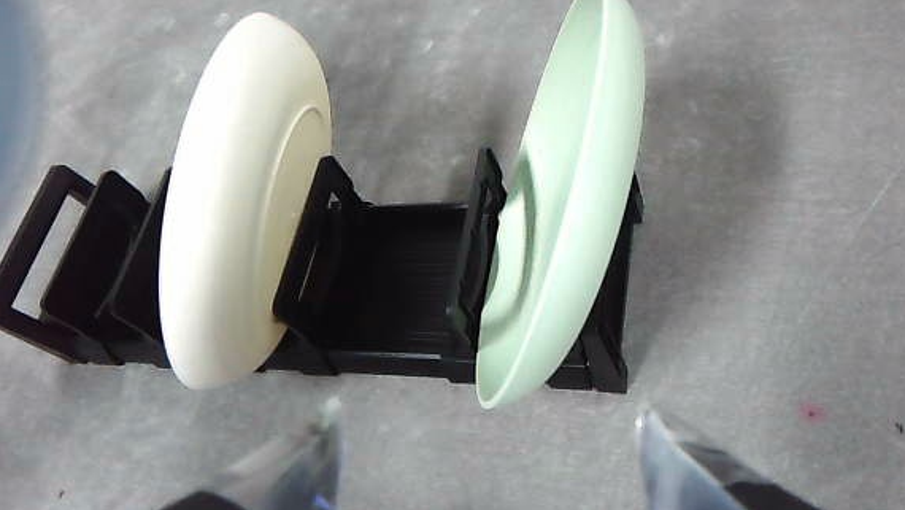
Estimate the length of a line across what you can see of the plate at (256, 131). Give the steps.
Actual size ≈ 17.6 cm
Opposite edges: (194, 386), (284, 24)
Apparent size = √((284 - 194)² + (386 - 24)²) = 373 px
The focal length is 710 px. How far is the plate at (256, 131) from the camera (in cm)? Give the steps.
Distance from the camera = focal length × actual size / apparent size = 710 × 17.6 / 373 = 33.5 cm
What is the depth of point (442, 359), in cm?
39.0
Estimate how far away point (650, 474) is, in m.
0.126
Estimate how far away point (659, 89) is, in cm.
45.5
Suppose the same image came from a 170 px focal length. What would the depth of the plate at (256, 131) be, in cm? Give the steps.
Distance from the camera = focal length × actual size / apparent size = 170 × 17.6 / 373 = 8.0 cm
